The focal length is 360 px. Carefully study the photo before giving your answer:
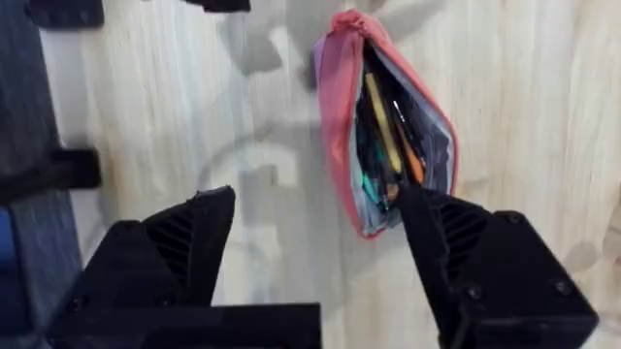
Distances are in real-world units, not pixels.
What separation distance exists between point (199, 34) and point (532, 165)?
41.2 cm

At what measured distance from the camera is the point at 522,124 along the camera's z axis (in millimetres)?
413

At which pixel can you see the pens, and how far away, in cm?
(382, 126), 38.0 cm

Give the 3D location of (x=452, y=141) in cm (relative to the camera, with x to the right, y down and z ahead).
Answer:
(11.9, -2.5, 30.7)

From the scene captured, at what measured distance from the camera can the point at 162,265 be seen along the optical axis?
0.14 meters

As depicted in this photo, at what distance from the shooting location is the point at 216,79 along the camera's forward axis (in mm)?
398

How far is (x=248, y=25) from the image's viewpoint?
0.39 m

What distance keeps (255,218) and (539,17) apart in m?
0.39

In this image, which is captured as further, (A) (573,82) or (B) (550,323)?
(A) (573,82)

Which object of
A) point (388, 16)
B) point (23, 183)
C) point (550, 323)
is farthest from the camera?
point (388, 16)

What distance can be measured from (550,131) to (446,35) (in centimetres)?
16.8

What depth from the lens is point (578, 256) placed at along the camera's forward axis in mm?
443

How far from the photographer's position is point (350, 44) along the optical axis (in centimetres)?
31.6

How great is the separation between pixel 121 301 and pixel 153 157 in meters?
0.32

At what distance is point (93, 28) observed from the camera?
38.5 cm

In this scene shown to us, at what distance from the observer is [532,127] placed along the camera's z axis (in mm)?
414

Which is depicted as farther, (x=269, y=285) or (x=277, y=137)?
(x=269, y=285)

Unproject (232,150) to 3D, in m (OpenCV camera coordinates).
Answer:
(-0.096, -0.022, 0.412)
